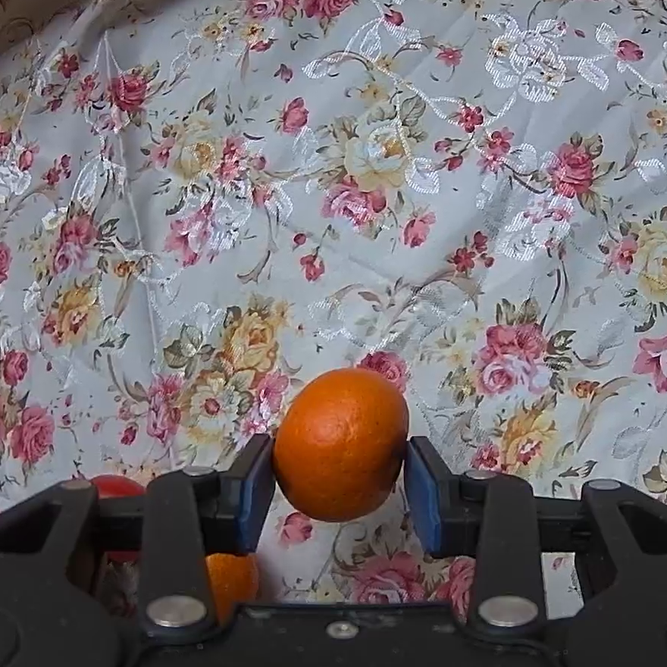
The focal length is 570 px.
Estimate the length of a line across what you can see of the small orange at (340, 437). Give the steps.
Actual span ≈ 3.6 cm
Endpoints: (327, 520), (352, 368)
Apparent span = √((352 - 327)² + (520 - 368)²) = 154 px
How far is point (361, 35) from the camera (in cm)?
23.0
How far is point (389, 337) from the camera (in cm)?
20.7
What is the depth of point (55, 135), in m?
0.24
